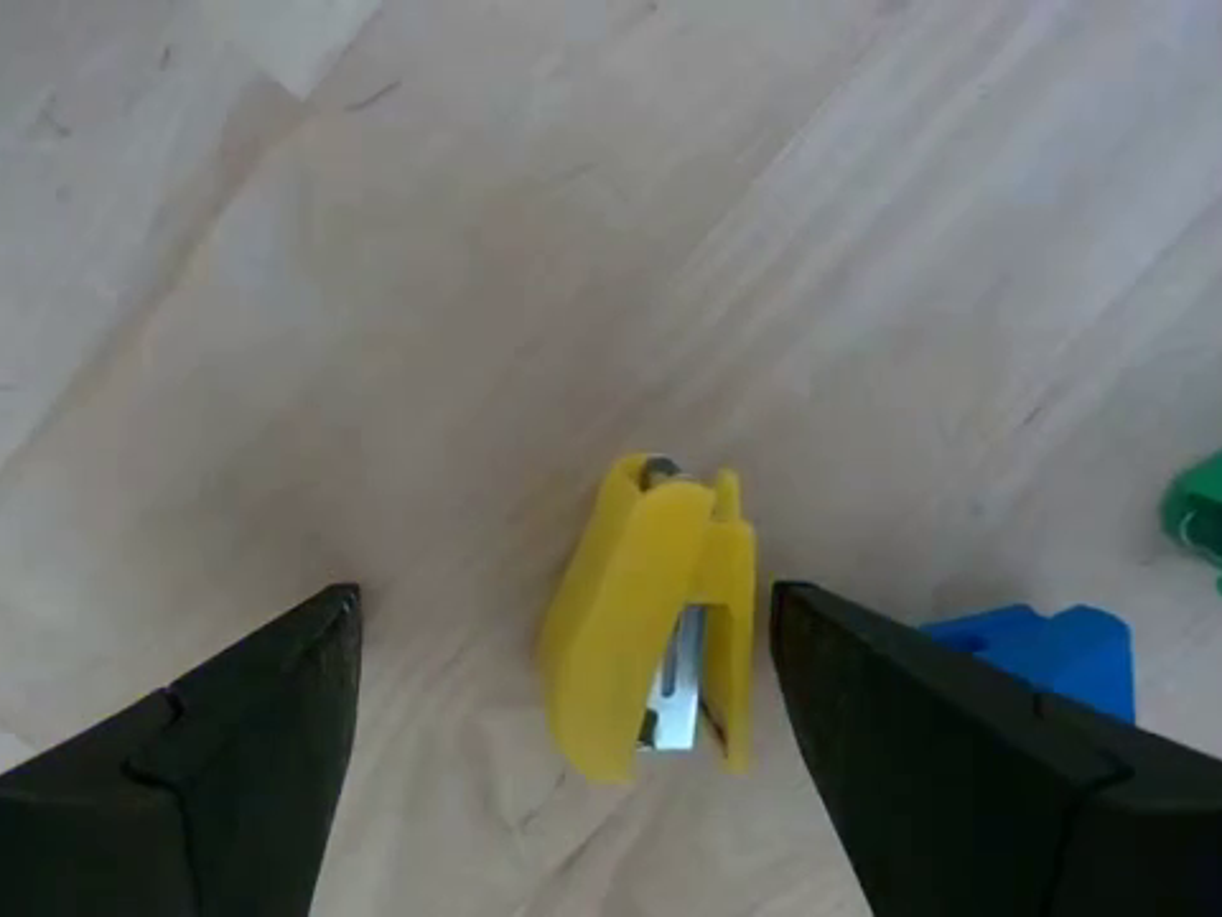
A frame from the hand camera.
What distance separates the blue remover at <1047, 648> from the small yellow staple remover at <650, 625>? 5.4 centimetres.
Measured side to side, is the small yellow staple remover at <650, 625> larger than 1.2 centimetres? Yes.
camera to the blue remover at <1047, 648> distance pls 10.5 centimetres.
